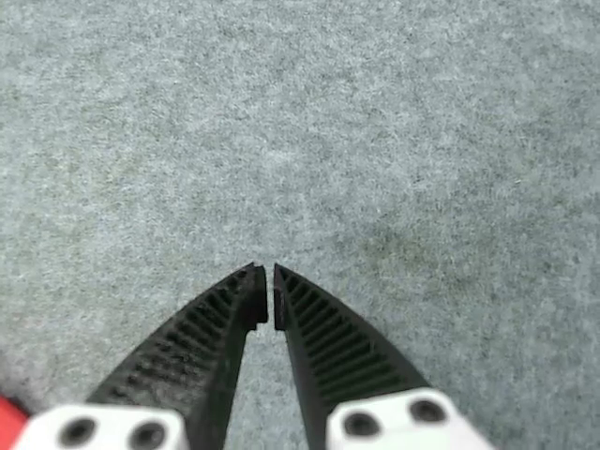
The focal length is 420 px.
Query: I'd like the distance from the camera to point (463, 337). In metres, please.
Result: 0.155 metres
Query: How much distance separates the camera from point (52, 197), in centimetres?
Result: 19.0 centimetres
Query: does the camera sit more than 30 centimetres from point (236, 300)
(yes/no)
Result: no
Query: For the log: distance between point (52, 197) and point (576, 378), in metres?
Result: 0.219 metres
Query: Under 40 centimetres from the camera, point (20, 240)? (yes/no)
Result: yes
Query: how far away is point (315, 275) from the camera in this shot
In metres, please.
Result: 0.167 metres
